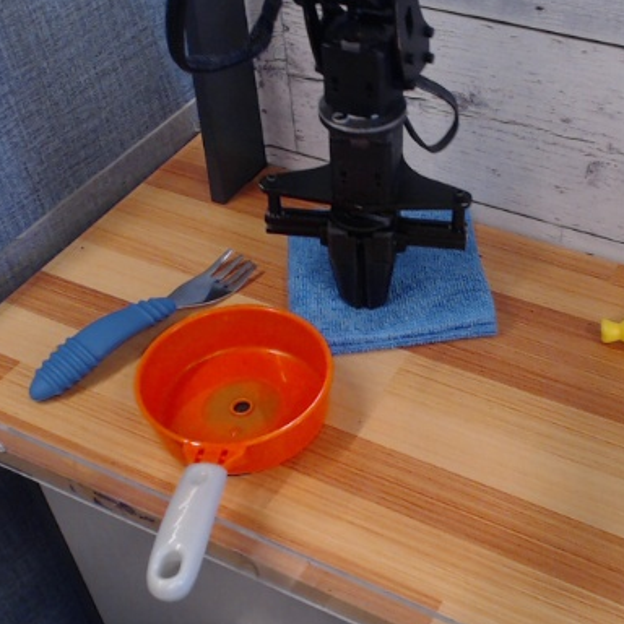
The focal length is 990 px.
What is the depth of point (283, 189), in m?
0.480
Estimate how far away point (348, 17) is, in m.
0.437
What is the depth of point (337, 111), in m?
0.443
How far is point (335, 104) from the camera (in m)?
0.441
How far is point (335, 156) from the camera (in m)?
0.457
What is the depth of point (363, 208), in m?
0.473
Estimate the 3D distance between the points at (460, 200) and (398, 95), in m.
0.058
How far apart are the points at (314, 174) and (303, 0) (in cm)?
9.6
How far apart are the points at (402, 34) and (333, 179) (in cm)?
8.1
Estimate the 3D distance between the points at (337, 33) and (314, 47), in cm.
1.2
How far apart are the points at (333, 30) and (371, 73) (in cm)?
2.6
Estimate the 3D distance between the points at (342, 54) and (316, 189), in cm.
7.6
